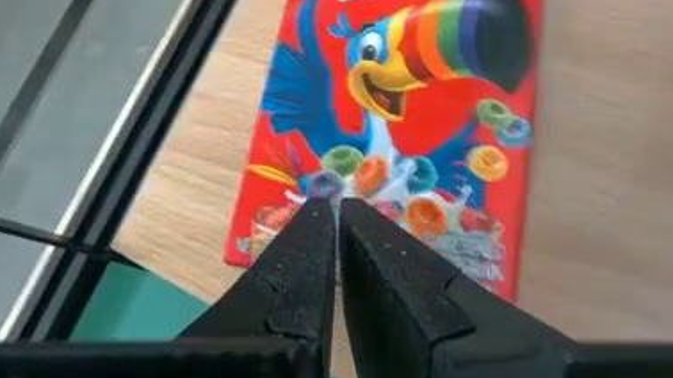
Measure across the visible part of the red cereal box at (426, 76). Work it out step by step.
Physical size ≈ 7.1 cm
Opposite edges: (272, 57), (534, 90)
Size in the image = sqrt((534 - 272)^2 + (90 - 57)^2) = 264 px
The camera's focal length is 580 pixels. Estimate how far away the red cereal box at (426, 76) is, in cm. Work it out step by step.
Distance = focal length * physical size / size in the image = 580 * 7.1 / 264 = 15.6 cm
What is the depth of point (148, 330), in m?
0.242
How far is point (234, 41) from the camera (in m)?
0.230
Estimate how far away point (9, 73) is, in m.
1.610
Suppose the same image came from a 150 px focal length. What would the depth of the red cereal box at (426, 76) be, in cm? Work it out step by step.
Distance = focal length * physical size / size in the image = 150 * 7.1 / 264 = 4.0 cm
